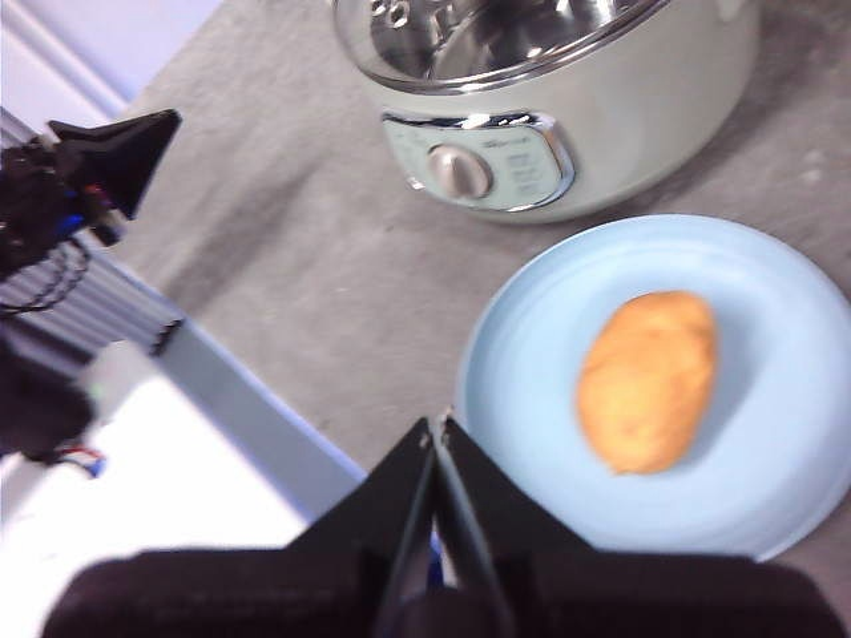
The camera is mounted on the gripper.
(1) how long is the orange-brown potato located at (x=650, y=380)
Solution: 0.088m
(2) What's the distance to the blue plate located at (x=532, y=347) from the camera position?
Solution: 0.365m
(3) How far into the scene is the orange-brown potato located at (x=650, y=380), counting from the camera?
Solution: 0.275m
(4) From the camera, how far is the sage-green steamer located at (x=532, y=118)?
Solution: 0.309m
